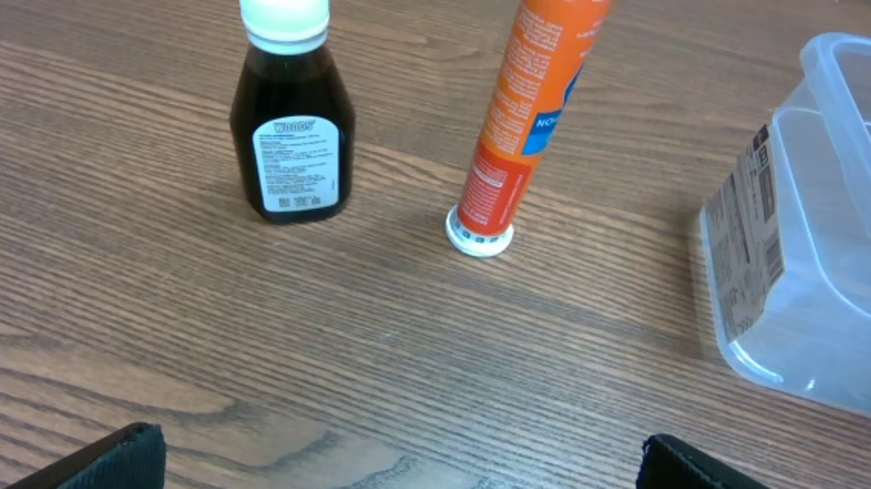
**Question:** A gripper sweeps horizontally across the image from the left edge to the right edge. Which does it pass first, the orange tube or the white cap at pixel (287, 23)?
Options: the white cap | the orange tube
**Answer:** the white cap

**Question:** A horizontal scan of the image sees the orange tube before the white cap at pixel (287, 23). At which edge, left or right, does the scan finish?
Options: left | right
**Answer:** left

